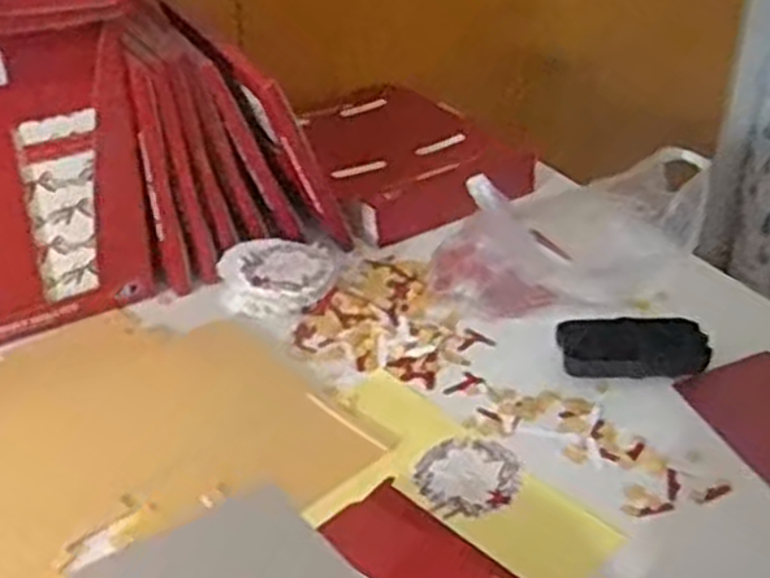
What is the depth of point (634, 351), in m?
0.703
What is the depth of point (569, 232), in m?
0.734
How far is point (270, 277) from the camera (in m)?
0.742
